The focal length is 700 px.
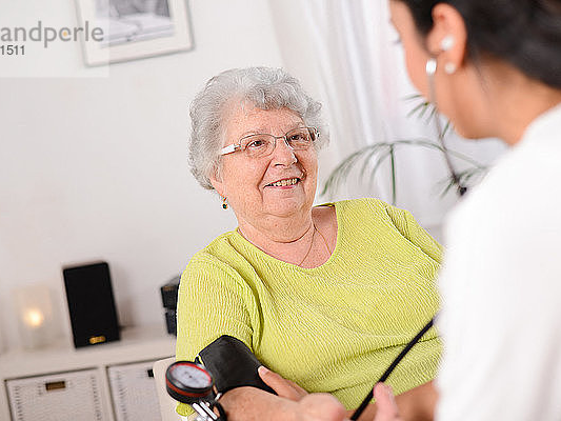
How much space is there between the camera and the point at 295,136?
1.80 metres

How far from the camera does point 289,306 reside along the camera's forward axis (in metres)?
1.61

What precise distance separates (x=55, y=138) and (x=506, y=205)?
2.71 meters

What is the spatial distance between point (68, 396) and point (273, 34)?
171cm

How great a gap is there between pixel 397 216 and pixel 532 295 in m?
1.29

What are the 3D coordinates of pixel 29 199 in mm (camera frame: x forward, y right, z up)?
(3091, -1115, 49)

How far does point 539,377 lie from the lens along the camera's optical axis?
2.15 feet

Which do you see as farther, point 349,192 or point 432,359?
point 349,192

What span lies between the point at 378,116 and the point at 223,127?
50.5 inches

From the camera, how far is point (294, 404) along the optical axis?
120cm

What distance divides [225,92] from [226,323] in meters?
0.60

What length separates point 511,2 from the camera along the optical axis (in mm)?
713

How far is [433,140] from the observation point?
2863 millimetres

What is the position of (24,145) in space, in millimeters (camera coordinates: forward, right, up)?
(3069, -1131, 286)

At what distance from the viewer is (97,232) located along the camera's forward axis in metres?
3.09

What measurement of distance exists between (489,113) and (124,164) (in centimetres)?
246

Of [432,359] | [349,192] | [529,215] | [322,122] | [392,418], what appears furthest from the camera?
[349,192]

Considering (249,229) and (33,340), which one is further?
(33,340)

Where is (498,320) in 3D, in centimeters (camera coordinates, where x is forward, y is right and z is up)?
(64, 20, -10)

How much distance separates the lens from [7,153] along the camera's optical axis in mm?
3072

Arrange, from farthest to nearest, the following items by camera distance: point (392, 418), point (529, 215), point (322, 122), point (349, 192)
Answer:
point (349, 192), point (322, 122), point (392, 418), point (529, 215)

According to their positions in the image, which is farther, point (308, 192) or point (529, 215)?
point (308, 192)

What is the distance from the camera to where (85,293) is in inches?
111
